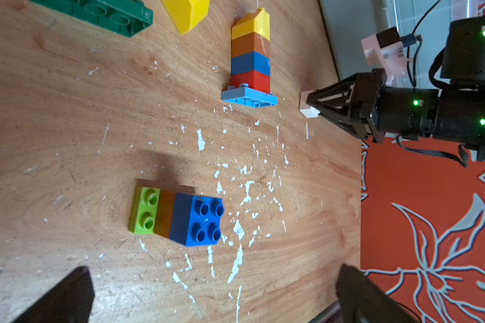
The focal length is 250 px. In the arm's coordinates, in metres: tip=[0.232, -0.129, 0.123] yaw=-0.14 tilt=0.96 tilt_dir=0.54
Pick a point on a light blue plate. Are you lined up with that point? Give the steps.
Light blue plate: pixel (251, 97)
Going straight down, the gripper lands at: (94, 226)
Gap right in the picture ≈ 0.138 m
Gap up in the picture ≈ 0.100 m
Picture right, in the arm's axes = (cos(yaw), sin(yaw)) = (cos(-0.14), sin(-0.14)) = (0.990, -0.140)
Picture up, in the arm's axes = (-sin(yaw), cos(yaw)) = (0.140, 0.990)
Move = gap right * picture right + gap up * picture up = 0.138 * (0.990, -0.140) + 0.100 * (0.140, 0.990) = (0.151, 0.080) m
Target = tip + move = (0.232, -0.129) + (0.151, 0.080) = (0.383, -0.049) m
Distance to move = sqrt(0.151^2 + 0.080^2) = 0.171 m
Lined up (within 0.02 m)? 0.171 >= 0.02, so no
